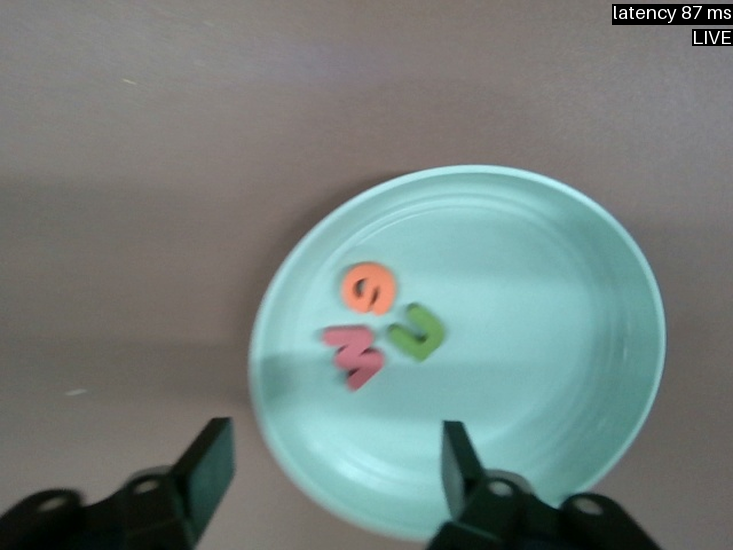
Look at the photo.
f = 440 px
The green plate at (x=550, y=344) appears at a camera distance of 9.2 in.
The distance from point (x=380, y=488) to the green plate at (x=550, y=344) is 4.8 in.
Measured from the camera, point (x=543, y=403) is 9.6 in away.
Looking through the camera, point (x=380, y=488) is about 9.8 in away.
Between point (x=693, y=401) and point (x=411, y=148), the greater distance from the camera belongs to point (x=693, y=401).
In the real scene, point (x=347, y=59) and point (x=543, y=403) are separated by 8.0 in, point to point.
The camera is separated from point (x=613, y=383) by 9.1 in.
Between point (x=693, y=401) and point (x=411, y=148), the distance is 8.6 in.
